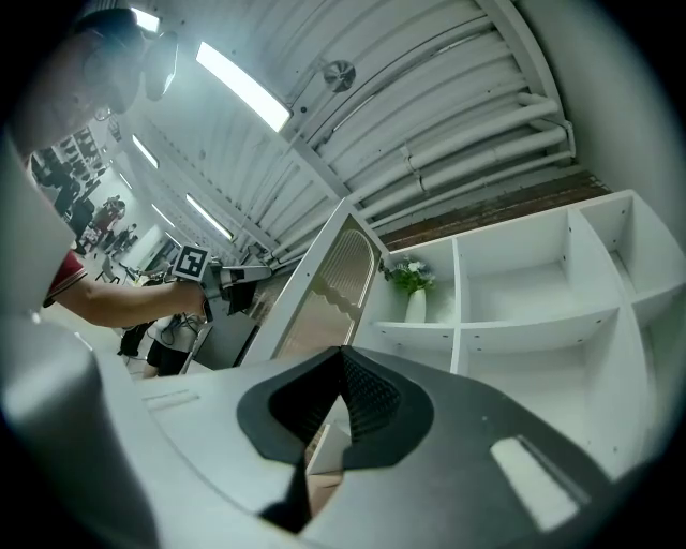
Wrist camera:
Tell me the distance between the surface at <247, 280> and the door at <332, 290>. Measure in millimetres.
The distance separating the surface at <247, 280> and the door at <332, 290> is roughly 230 millimetres.

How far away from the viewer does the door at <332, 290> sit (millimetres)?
The door at <332, 290> has a depth from the camera of 456 millimetres.

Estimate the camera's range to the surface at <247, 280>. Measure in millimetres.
Along the camera's viewing axis, the surface at <247, 280> is 297 millimetres out.

